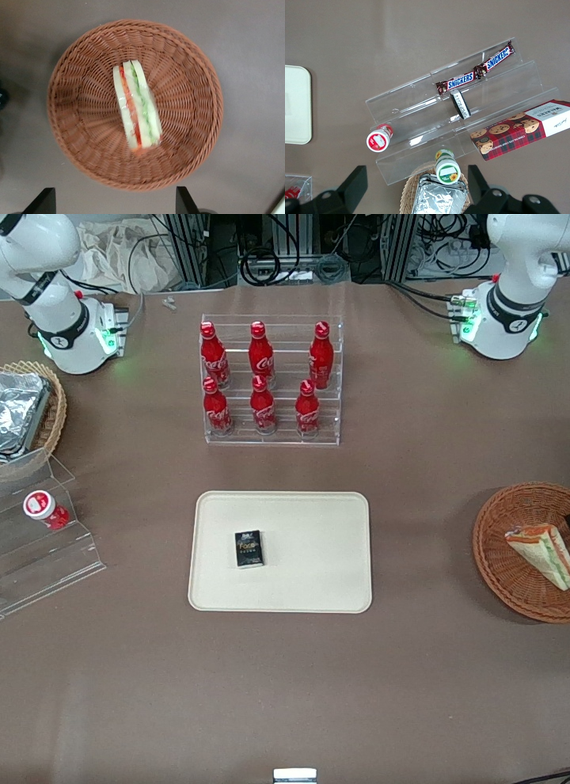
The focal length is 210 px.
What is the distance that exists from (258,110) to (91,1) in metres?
0.358

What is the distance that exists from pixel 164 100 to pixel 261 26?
0.209 m

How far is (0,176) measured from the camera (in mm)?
459

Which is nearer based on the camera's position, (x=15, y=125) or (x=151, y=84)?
(x=151, y=84)

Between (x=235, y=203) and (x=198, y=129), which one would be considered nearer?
(x=198, y=129)

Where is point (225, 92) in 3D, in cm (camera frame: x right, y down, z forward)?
(15.2, -2.6, 38.2)

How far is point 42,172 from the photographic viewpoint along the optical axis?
0.449m

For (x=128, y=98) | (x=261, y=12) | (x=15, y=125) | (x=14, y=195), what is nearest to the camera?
(x=128, y=98)

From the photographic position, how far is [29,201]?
46.9 cm

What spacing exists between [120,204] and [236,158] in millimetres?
263

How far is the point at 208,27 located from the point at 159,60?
4.01 inches

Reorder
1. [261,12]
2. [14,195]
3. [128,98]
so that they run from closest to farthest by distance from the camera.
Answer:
[128,98]
[261,12]
[14,195]

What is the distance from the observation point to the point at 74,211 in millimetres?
467

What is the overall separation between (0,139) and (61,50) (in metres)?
0.232

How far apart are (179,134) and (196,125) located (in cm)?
3.5

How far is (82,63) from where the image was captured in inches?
14.11

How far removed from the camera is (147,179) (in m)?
0.385

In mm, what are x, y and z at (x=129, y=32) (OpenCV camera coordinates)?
(-20, -115, 322)

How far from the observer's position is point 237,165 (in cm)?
41.4

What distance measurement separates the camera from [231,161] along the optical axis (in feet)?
1.356

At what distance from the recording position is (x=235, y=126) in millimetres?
395

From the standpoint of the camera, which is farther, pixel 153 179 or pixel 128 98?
pixel 153 179

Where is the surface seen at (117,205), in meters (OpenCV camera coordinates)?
(-0.056, 0.215, 0.456)
